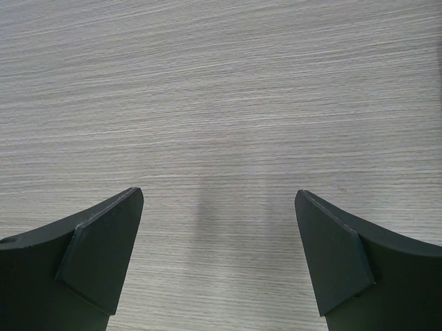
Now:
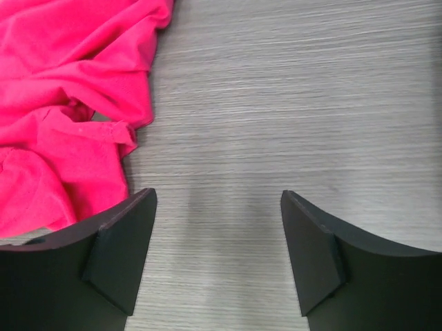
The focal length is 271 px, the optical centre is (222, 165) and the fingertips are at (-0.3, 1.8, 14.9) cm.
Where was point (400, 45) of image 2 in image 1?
[407, 54]
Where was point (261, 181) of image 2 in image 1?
[272, 182]
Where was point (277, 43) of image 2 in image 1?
[290, 56]
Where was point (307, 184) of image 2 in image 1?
[317, 185]
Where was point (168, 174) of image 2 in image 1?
[188, 175]
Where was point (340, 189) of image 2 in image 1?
[348, 190]
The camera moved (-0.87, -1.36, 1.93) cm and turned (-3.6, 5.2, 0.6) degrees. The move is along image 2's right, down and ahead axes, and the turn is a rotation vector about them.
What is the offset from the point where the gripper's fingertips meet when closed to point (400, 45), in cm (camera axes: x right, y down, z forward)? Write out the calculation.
Match in image 1: (407, 54)
Lens distortion: small
Without the rotation = (407, 54) rotated by (3.6, -5.2, -0.6) degrees = (376, 39)
Parallax in x = 376 - 400 = -24 px
Pixels from centre = 376 - 222 = 154 px
Depth = (focal length · move right - pixels from centre · move ahead) / parallax = (271 · (-0.87) - 154 · 1.93) / (-24) = (-235.77 - 297.22) / (-24) = -532.99 / (-24) = 22.2 cm
Right of the camera ≈ 14.8 cm
Down from the camera ≈ -10.0 cm
Offset = (right, down, depth) - fingertips = (14.8, -10.0, 22.2) - (-0.3, 1.8, 14.9) = (15.1, -11.8, 7.3) cm
Between the fingers? no
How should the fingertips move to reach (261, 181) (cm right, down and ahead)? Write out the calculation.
Match in image 1: (272, 182)
Lens distortion: small
Without the rotation = (272, 182) rotated by (3.6, -5.2, -0.6) degrees = (247, 164)
Parallax in y = 164 - 181 = -17 px
Pixels from centre = 164 - 165 = -1 px
Depth = (focal length · move down - pixels from centre · move ahead) / parallax = (271 · (-1.36) - (-1) · 1.93) / (-17) = (-368.56 - (-1.93)) / (-17) = -366.63 / (-17) = 21.6 cm
Right of the camera = (x - centre x) · depth / focal length = (261 - 222) · 21.6 / 271 = 3.1 cm
Down from the camera = (y - centre y) · depth / focal length = (181 - 165) · 21.6 / 271 = 1.3 cm
Offset = (right, down, depth) - fingertips = (3.1, 1.3, 21.6) - (-0.3, 1.8, 14.9) = (3.4, -0.5, 6.7) cm
Between the fingers? no
